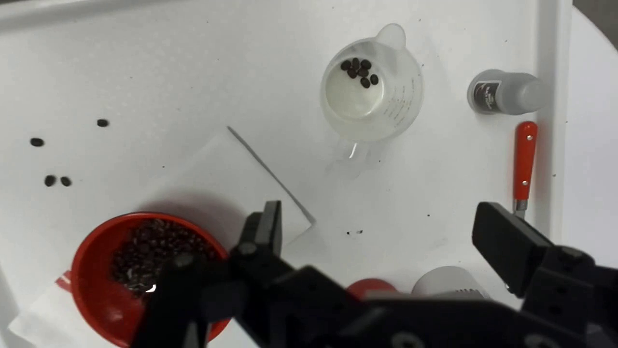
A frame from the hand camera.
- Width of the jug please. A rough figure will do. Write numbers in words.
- Ten centimetres
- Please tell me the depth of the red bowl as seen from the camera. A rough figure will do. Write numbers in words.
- Thirty-five centimetres
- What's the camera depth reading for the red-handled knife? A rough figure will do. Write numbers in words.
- Thirty-seven centimetres
